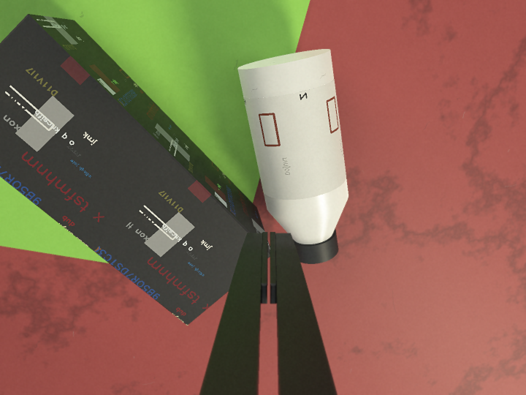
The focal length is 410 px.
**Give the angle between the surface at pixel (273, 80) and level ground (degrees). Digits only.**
25

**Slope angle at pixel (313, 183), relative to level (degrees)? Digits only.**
1

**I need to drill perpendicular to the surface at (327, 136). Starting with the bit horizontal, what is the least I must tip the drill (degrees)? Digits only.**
59

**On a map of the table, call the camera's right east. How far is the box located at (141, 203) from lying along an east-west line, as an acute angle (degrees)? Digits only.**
49

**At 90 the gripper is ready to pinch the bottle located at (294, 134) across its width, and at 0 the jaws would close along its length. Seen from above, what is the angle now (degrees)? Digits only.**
79

